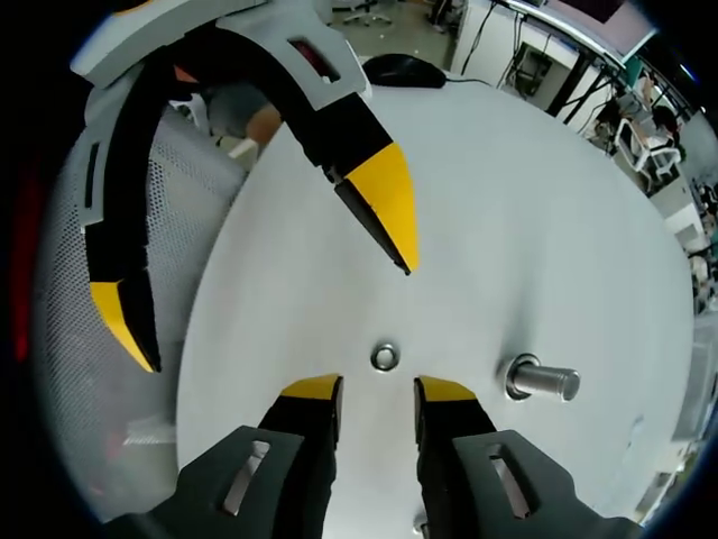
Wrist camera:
Q: Tell me if the washer at pixel (384,357) is beyond 280mm from the camera. Yes or no?
A: No
Q: Range to the bolt at pixel (541,381) in mm? Roughly is fine.
A: 104
Q: Distance between point (562,350) and the washer at pixel (384,357) please
Give it in mm. Roughly is fine.
A: 163
Q: what is distance of point (562,350) to the camera
Give it in mm. Roughly is fine.
A: 150
Q: What's the z-distance of point (224,350) from the camera in mm? Roughly is fine.
A: 154
Q: Am I right that point (542,256) is closer to the camera than point (396,396), or not? Yes or no?
A: No
Q: What is the depth value of point (432,183) in mm? Roughly is fine.
A: 188
